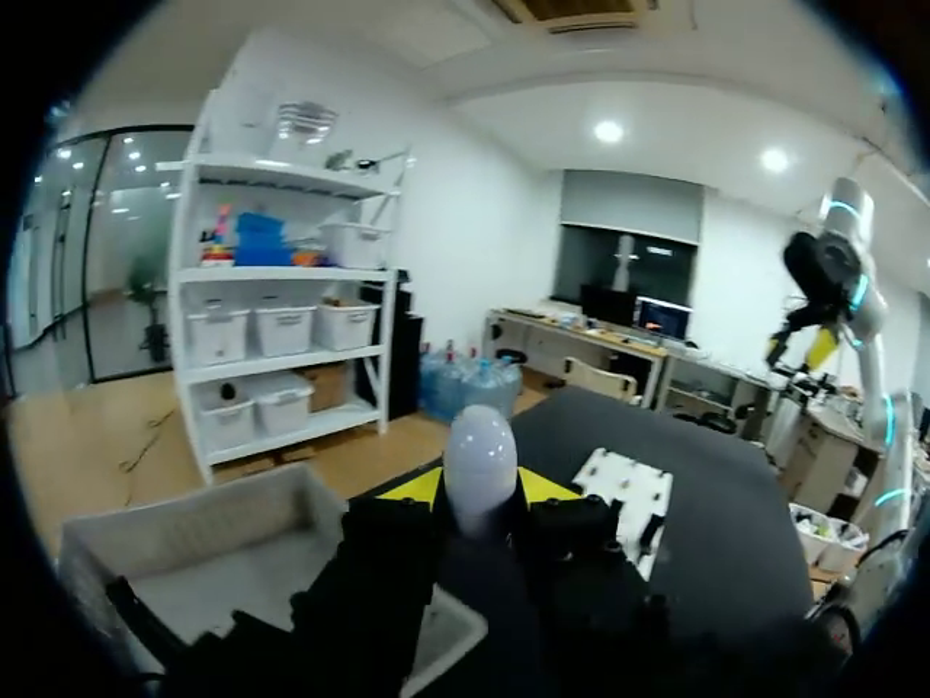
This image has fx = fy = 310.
> To grasp the case, what opening width is needed, in cm?
2.4 cm
